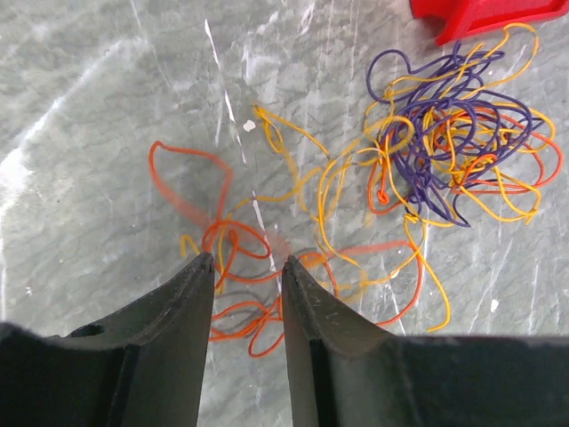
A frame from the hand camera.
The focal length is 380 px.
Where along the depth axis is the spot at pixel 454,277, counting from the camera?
29.5 centimeters
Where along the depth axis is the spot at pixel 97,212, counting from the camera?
19.0 centimeters
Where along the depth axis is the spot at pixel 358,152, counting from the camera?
25.4 centimeters
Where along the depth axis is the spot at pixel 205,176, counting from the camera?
21.2 centimeters
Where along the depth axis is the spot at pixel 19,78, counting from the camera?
17.2 centimeters
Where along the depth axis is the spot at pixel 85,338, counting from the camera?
6.7 centimeters
